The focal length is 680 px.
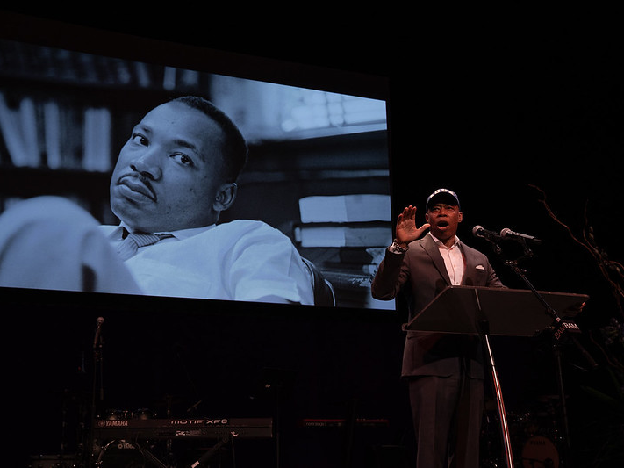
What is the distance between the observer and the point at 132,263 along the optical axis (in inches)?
199

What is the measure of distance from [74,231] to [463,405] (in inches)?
131

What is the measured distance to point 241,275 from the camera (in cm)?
540

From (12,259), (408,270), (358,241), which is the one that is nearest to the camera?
(408,270)

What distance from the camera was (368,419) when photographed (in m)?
5.70

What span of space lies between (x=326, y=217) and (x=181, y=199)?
123 centimetres

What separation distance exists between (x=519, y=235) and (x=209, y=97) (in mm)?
3384

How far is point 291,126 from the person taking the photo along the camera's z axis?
18.9ft

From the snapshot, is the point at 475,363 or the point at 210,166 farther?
the point at 210,166

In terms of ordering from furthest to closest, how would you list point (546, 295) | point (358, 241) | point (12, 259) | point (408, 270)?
point (358, 241), point (12, 259), point (408, 270), point (546, 295)

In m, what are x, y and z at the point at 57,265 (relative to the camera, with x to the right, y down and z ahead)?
(-1.84, 0.23, 4.89)

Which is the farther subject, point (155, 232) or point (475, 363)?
point (155, 232)

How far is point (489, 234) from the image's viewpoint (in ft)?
9.35

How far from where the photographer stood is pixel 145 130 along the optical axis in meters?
5.32

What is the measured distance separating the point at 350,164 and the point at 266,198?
850 mm

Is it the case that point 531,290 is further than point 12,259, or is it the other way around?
point 12,259

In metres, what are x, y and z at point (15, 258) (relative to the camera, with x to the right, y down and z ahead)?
(-2.10, 0.17, 4.78)

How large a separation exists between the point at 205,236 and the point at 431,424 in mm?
3004

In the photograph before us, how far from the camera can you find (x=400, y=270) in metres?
2.93

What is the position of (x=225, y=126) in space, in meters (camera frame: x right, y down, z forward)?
(-0.71, -0.89, 5.57)

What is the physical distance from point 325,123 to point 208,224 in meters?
1.39

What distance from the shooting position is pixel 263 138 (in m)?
5.65

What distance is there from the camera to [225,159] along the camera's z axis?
5527 millimetres
